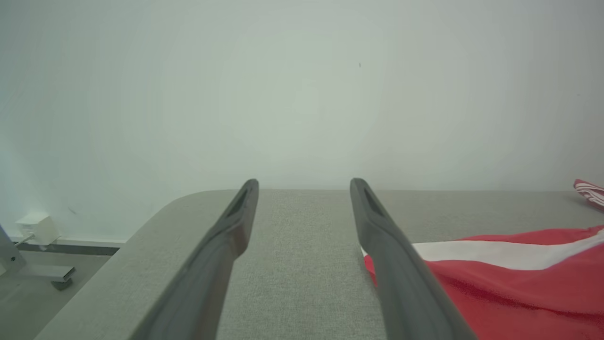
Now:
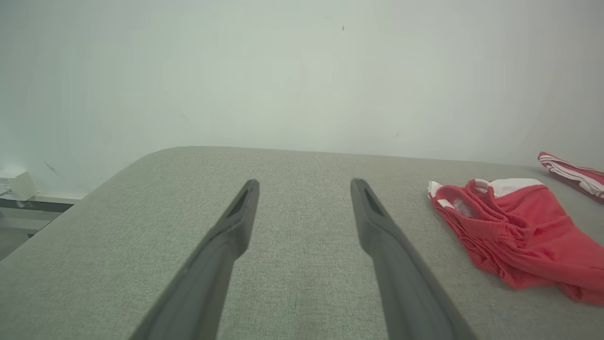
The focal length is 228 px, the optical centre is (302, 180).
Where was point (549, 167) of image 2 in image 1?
[587, 196]
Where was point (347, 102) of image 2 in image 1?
[367, 136]
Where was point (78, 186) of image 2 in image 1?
[99, 228]
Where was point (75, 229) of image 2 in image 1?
[108, 305]
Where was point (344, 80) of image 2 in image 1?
[364, 114]
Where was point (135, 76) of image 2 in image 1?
[155, 122]
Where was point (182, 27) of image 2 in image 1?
[201, 73]
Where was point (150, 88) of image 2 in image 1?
[170, 132]
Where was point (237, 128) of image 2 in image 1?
[257, 167]
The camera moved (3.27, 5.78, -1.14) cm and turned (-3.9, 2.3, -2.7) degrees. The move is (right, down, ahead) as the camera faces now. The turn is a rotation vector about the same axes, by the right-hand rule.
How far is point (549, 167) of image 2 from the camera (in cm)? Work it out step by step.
Same point in image 1: (587, 196)
Lens distortion: too large to triangulate
Depth by eye ~ 44.7 cm
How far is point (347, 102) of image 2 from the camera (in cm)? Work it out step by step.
Same point in image 1: (367, 136)
Lens distortion: small
Corrected for the turn = (367, 136) rotated by (3.9, -2.3, 2.7) degrees = (360, 123)
Shift in y = 123 - 102 = 21 px
Pixels from centre = 123 - 180 = -57 px
Depth = (focal length * move down - pixels from centre * move ahead) / shift = (228 * 5.78 - (-57) * (-1.14)) / 21 = (1317.84 - 64.98) / 21 = 1252.86 / 21 = 59.7 cm
